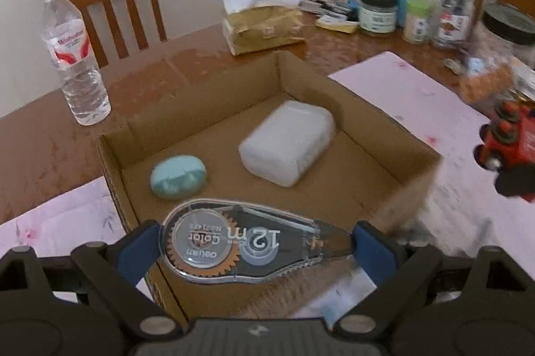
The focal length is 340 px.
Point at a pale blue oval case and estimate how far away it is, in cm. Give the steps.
Position in the image: (178, 177)
Edges: (150, 185), (206, 170)
Span in pixels = √((206 - 150)² + (185 - 170)²) = 58 px
Real span ≈ 5.9 cm
Distance from the camera = focal length · real span / span in pixels = 340 · 5.9 / 58 = 34.6 cm
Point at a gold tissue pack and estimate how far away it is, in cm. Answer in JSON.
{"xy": [261, 28], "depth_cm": 53.6}
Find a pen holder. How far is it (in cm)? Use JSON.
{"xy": [453, 7], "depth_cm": 47.3}
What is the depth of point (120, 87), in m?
0.532
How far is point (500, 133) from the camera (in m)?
0.152
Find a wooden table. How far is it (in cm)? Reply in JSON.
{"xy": [24, 149], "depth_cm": 44.3}
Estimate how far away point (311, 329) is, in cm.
5.8
